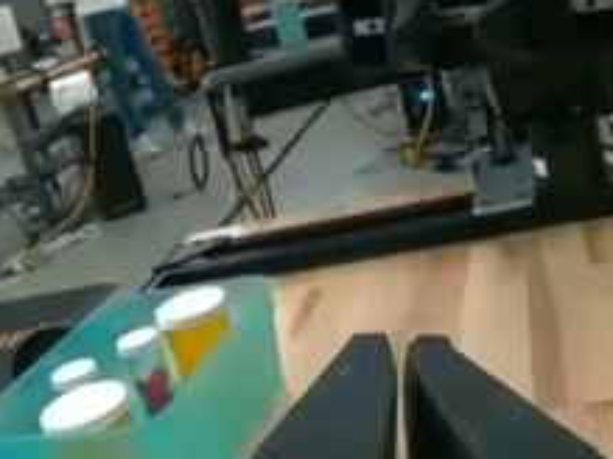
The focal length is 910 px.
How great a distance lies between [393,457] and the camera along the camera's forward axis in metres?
0.076

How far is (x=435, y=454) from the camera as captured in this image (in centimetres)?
8.4

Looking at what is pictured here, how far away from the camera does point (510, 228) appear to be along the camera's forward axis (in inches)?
21.55

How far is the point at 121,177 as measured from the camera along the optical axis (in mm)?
3534

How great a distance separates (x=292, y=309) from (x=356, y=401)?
447 mm

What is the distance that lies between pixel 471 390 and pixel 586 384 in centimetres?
32.0

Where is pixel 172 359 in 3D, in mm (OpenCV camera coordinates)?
(-69, 67, 468)

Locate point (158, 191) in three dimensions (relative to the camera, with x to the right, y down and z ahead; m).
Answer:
(-0.579, -0.148, 3.561)

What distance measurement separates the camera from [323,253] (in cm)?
58.0

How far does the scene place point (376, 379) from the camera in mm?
91

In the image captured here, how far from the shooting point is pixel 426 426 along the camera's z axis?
8.6 cm

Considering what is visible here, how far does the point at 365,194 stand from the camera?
0.670 m

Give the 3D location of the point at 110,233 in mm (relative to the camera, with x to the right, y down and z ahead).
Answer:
(-704, 15, 3278)

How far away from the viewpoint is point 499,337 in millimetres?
440
